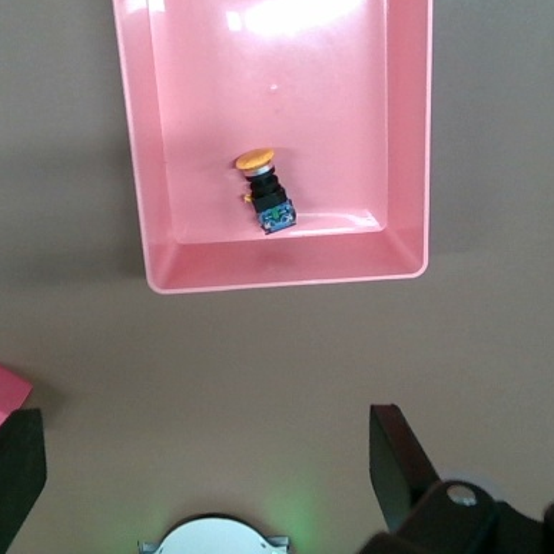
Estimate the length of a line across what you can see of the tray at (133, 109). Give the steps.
Actual span ≈ 24.2 cm
Edge pixels: (123, 88), (429, 68)
Span in pixels = √((429 - 123)² + (88 - 68)²) = 307 px
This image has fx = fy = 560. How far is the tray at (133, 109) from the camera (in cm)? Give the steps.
Depth = focal length × actual span / span in pixels = 560 × 24.2 / 307 = 44.1 cm
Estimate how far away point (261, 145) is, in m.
0.545
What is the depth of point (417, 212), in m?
0.476
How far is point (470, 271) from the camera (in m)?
0.581
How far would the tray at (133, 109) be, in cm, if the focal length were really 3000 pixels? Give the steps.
Depth = focal length × actual span / span in pixels = 3000 × 24.2 / 307 = 236.5 cm
